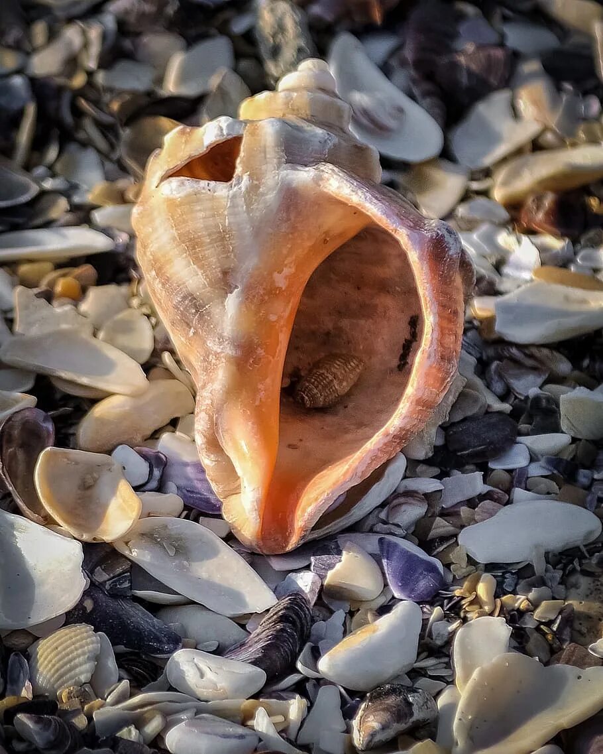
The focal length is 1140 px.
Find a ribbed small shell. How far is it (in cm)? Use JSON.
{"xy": [63, 659], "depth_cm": 15.2}
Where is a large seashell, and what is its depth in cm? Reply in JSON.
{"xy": [295, 302], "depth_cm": 17.2}
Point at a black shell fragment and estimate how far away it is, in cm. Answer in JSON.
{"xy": [124, 623], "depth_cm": 15.8}
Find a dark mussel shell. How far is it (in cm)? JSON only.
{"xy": [277, 637], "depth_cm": 15.5}
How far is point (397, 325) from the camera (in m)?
0.18
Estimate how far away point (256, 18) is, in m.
0.23
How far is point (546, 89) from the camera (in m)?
0.23
